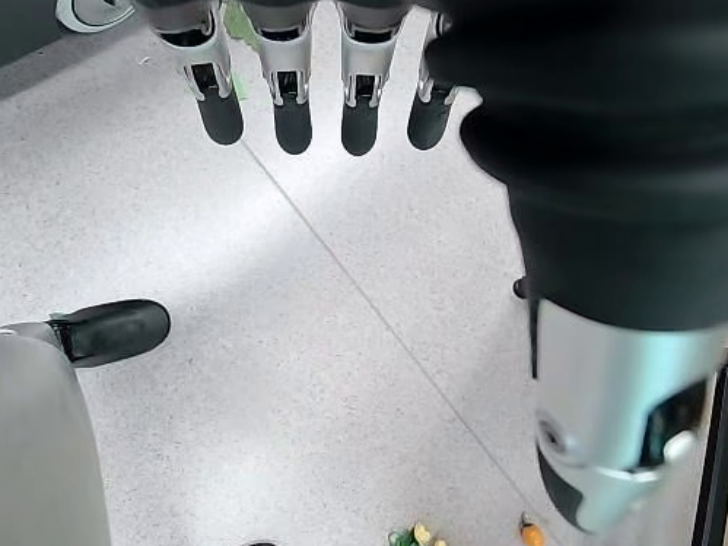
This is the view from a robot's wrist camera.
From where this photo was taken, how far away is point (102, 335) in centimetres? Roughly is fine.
50
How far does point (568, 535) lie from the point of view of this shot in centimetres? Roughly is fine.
69
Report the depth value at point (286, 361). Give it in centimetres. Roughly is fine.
60
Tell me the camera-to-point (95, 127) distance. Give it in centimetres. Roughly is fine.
57
